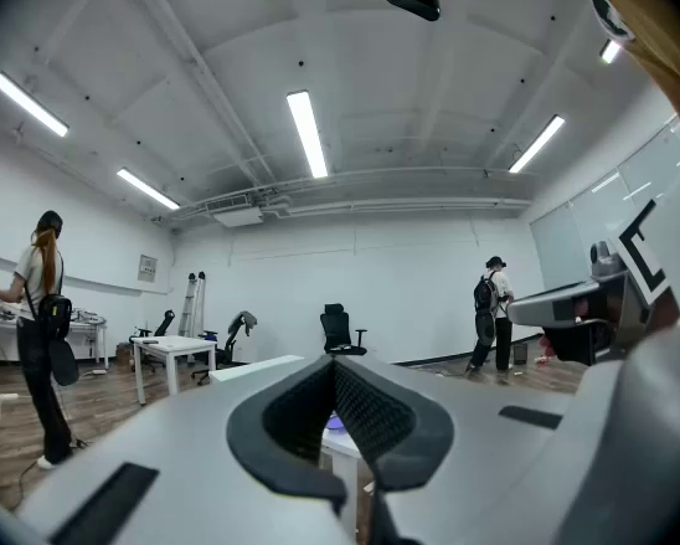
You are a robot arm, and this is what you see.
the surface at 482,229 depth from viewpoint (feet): 11.1
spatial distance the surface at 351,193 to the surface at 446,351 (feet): 11.6
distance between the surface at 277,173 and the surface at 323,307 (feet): 8.7
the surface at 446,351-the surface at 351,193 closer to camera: surface at 446,351
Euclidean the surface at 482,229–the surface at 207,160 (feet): 17.7
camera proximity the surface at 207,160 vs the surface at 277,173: surface at 207,160
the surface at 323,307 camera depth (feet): 10.9
